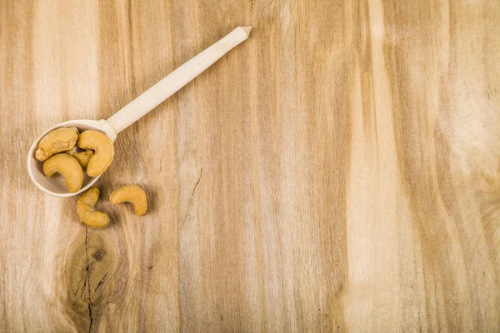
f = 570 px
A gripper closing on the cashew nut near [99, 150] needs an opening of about 2 centimeters.
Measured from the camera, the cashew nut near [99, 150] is 34 centimeters away.
